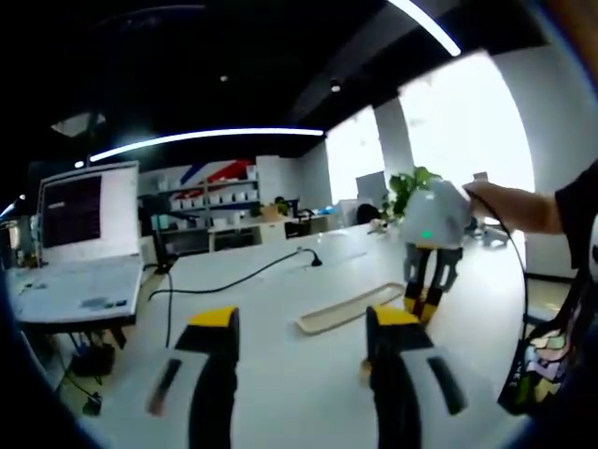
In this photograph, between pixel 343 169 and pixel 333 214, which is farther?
pixel 343 169

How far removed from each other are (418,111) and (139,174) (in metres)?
6.137

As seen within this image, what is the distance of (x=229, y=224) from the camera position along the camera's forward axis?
9.743 ft

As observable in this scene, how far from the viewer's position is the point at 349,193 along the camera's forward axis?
3884 mm

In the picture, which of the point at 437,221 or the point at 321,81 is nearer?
the point at 437,221

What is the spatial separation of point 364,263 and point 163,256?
4.059 m

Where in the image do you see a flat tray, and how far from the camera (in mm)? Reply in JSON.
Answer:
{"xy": [348, 311], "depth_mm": 330}

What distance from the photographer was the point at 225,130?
10.436 ft

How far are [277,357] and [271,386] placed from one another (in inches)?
2.20

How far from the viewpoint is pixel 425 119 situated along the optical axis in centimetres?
205.2

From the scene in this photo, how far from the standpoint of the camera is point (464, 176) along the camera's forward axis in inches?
68.62

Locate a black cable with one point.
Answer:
(235,282)

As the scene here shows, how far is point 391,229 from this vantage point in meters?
1.096

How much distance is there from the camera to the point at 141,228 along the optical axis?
2680 millimetres

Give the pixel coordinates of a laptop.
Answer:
[79, 249]

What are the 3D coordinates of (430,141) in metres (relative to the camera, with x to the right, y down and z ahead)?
(1.707, -1.081, 2.089)

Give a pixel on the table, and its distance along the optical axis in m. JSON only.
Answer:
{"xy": [280, 375], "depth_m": 0.186}

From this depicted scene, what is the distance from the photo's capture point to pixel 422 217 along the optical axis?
0.580 ft

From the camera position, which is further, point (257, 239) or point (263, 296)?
point (257, 239)

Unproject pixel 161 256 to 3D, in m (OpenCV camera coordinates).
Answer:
(-2.856, 0.702, 3.094)

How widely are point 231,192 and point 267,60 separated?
11.326 ft
